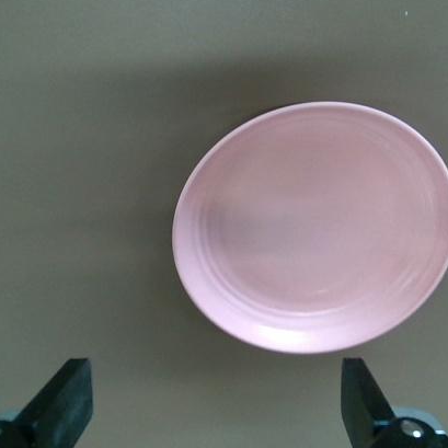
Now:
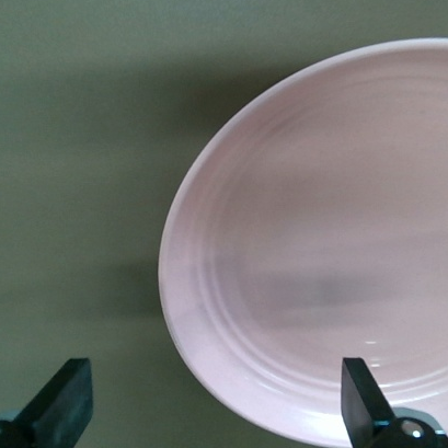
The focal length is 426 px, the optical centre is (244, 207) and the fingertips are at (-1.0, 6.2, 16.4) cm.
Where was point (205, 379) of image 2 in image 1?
[195, 296]
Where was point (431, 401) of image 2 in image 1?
[343, 323]
